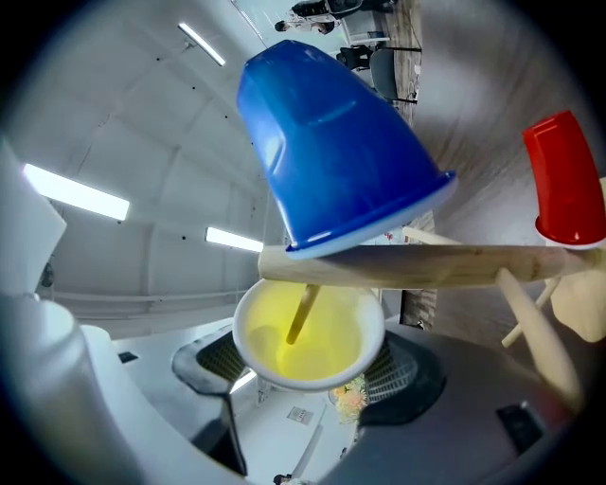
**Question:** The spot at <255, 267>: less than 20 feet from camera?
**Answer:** yes

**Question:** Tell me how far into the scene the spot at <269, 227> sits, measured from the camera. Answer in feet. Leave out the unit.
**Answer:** 12.6

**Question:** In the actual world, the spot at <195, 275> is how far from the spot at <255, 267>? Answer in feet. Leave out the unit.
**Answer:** 4.8

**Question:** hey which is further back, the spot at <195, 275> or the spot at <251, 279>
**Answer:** spot at <251, 279>

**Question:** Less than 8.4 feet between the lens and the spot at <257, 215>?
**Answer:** no

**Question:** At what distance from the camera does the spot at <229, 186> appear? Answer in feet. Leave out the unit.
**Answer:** 9.4

